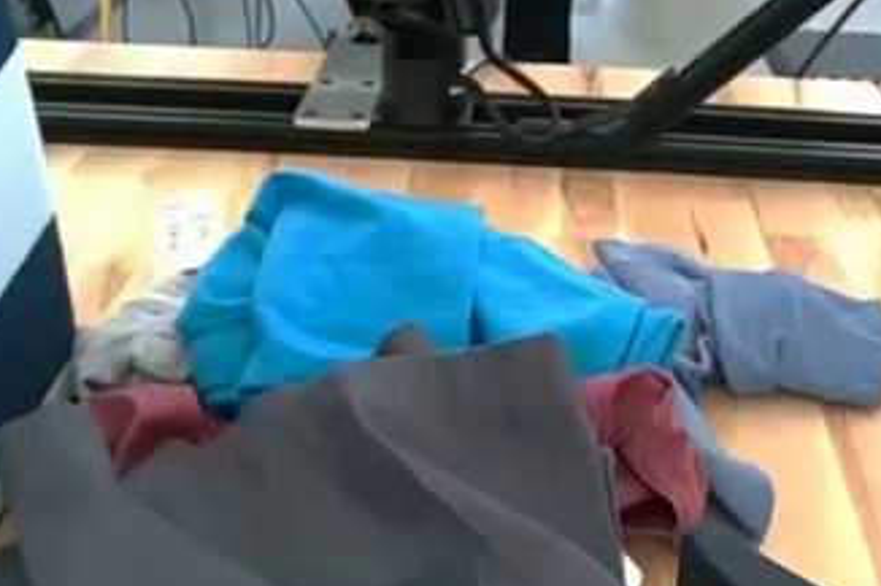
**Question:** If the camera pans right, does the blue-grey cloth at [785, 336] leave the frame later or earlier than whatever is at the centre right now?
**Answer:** later

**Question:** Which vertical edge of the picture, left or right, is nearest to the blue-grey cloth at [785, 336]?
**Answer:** right

